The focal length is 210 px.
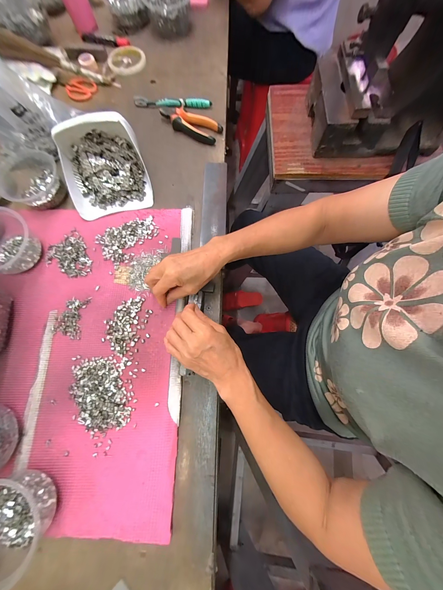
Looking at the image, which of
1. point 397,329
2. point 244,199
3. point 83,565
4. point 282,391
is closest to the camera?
point 397,329

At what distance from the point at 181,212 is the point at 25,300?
326 mm

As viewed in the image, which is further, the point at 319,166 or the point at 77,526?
the point at 319,166

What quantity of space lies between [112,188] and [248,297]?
0.764m

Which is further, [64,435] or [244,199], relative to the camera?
[244,199]

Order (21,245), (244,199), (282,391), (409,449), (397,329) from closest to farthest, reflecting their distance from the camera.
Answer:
(409,449)
(397,329)
(21,245)
(282,391)
(244,199)

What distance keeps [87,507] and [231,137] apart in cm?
177.9

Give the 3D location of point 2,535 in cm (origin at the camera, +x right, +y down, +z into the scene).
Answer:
(-28.4, 31.1, 27.2)

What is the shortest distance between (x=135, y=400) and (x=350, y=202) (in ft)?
1.458

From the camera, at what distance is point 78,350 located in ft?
1.158

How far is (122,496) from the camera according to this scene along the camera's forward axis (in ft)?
0.972

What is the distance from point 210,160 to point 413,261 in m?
0.424

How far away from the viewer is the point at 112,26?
57.9cm

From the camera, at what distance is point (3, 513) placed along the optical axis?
0.276 metres

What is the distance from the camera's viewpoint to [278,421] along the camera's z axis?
0.283 metres

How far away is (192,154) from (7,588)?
709 millimetres

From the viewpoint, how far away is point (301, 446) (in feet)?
0.928

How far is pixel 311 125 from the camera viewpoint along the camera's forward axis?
1.763 feet

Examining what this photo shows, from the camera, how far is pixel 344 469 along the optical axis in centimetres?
89.1

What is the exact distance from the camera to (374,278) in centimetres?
27.2

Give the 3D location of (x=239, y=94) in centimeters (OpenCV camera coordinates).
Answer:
(10.9, -124.8, 130.7)

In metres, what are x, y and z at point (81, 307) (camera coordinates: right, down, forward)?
(-0.247, 0.022, 0.371)
